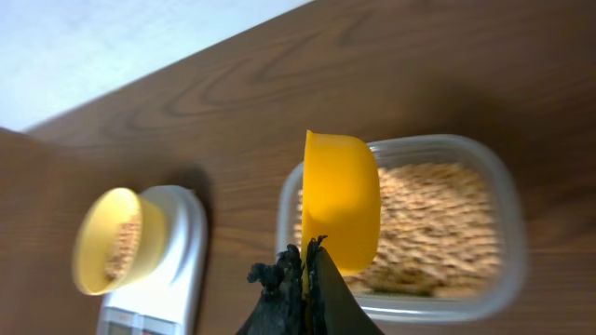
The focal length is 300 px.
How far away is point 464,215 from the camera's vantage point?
203mm

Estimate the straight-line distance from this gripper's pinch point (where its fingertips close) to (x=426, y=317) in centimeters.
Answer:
12.7

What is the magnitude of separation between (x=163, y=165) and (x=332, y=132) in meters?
0.290

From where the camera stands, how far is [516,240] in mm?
167

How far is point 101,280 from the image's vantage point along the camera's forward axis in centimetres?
35.4

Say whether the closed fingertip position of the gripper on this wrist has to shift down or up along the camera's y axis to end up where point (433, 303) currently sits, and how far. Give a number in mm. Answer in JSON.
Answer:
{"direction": "down", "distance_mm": 48}

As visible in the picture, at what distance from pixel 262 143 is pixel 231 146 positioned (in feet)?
0.170

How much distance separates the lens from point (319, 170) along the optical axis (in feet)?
0.365

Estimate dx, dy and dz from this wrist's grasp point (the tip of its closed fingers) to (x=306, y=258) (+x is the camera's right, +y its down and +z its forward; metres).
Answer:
(0.004, -0.007, -0.005)

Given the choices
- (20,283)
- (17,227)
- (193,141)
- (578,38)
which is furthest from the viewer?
(17,227)

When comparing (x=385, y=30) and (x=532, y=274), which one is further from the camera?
(x=385, y=30)

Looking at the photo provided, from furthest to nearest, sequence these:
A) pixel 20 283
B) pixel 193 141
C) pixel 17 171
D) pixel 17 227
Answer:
1. pixel 17 171
2. pixel 17 227
3. pixel 20 283
4. pixel 193 141

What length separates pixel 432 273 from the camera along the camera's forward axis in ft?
0.658

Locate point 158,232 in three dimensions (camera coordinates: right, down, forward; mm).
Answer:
(-157, 76, 346)

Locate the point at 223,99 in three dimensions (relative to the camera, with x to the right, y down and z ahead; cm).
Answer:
(-10.9, -10.1, 45.8)

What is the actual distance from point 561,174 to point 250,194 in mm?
294

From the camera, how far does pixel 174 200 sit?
376 millimetres

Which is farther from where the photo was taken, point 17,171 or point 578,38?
point 17,171

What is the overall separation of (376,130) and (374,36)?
4.87 inches

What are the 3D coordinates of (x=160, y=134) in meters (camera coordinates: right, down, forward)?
(-0.229, -0.053, 0.512)

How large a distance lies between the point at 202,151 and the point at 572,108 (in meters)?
0.409

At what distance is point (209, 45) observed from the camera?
1.713 feet

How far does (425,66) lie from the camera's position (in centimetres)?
31.1

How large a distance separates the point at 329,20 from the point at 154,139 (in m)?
0.343

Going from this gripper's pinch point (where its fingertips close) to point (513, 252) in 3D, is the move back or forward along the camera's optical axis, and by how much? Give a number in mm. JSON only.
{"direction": "forward", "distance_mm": 70}

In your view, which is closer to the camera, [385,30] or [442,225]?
[442,225]

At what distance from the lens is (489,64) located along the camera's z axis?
10.96 inches
